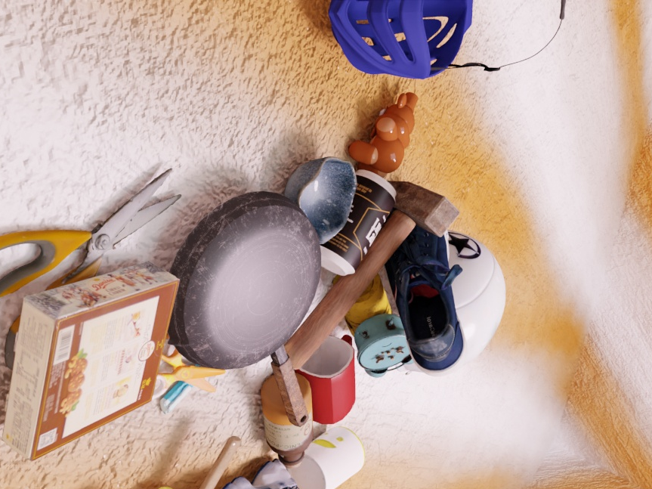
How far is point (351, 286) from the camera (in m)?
0.920
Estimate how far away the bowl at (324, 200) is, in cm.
82.5
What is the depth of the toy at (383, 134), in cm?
92.6
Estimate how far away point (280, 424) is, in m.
0.936
